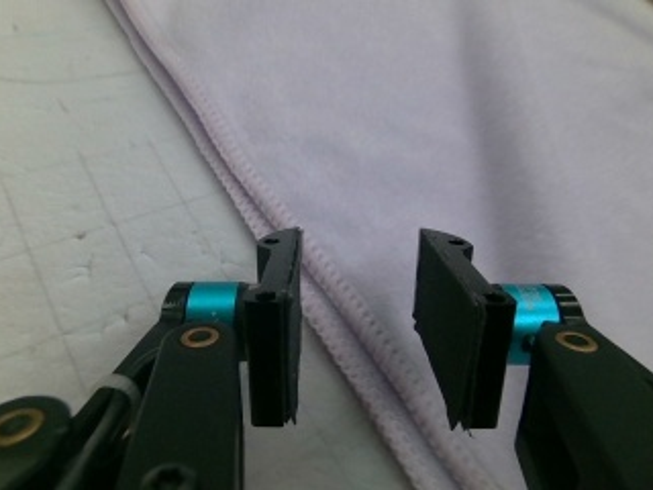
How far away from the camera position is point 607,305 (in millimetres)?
155

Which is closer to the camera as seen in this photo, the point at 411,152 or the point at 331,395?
the point at 331,395

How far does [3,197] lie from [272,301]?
0.086 m

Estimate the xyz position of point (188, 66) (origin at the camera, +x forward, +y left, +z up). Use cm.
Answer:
(15.7, 4.9, 6.4)

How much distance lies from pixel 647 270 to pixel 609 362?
14.0cm

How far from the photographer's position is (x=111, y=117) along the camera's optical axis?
0.134 meters

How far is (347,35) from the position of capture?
0.198 metres

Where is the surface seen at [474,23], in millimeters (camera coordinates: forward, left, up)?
(241, -80, 120)

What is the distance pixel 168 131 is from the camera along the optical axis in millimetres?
138

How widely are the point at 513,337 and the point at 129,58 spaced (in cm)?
14.7

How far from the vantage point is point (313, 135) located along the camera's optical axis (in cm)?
15.4

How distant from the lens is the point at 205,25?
0.173m

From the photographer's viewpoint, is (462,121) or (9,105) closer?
(9,105)

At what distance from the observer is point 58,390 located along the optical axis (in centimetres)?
9.0

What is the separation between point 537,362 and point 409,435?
4.8 cm

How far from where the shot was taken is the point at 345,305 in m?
0.115

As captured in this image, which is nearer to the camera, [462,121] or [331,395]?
[331,395]

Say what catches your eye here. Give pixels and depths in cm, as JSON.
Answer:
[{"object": "cloth", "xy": [519, 123], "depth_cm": 20.4}]
